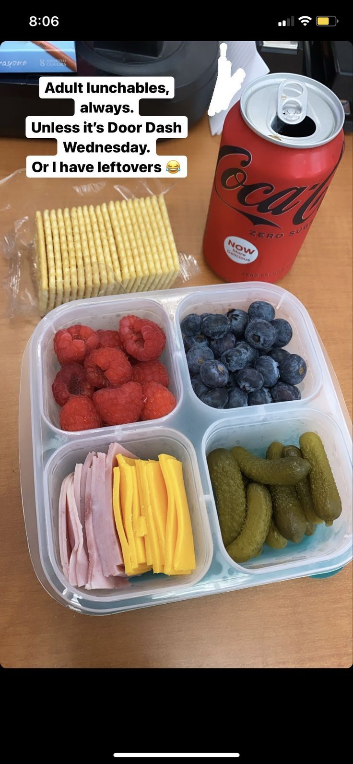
Give your best guess for how wide the coca-cola zero sugar can at pixel (272, 175) is. Round it.
6 centimetres.
Give your best guess for how wide the pile of blueberry at pixel (242, 357) is. Round it.
7 centimetres.
Give your best guess for how wide the pile of raspberry at pixel (111, 375) is. Round it.
6 centimetres.
Need to know how long the sliced ham at pixel (92, 546) is before moving on. Round it.
6 centimetres.
I'd like the real length of the coca-cola zero sugar can at pixel (272, 175), please. Round it.
11 centimetres.
What's the camera's distance to the coca-cola zero sugar can at pixel (272, 175)? Round it.
33 centimetres.
